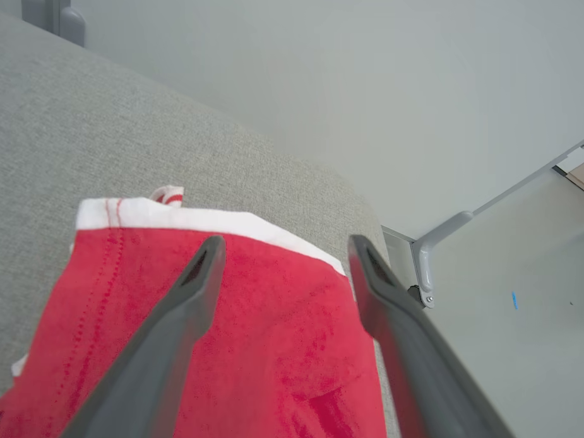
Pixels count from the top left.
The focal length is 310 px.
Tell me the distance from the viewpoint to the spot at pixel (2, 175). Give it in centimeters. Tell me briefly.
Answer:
17.2 centimeters, roughly.
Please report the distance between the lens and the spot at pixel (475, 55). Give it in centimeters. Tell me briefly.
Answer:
Depth: 53.4 centimeters.
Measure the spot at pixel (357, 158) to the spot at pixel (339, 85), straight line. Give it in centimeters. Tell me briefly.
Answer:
It comes to 17.8 centimeters.
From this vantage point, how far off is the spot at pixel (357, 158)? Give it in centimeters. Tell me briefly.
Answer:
70.6 centimeters or so.
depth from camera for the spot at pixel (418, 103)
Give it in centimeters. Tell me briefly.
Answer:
Its depth is about 60.5 centimeters.
